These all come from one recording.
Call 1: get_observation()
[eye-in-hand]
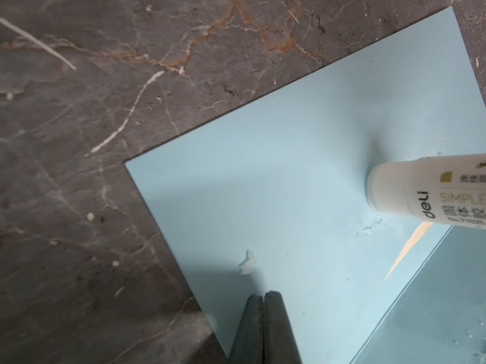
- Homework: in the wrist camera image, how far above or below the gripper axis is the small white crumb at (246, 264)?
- Up by 0.5in
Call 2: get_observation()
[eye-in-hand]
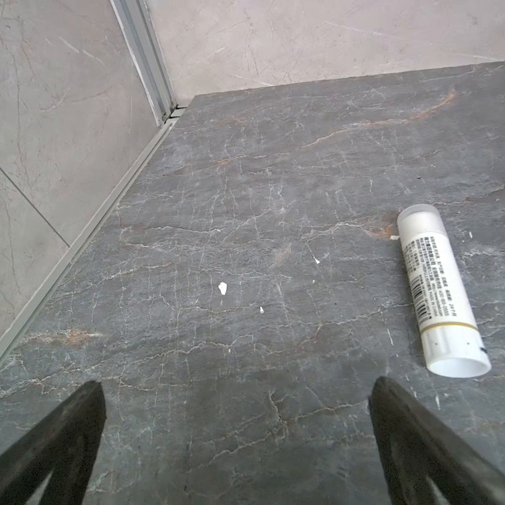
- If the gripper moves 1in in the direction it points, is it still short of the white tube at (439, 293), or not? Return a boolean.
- True
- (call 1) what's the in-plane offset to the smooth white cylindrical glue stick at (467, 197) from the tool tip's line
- Right by 2.7in, then up by 1.4in
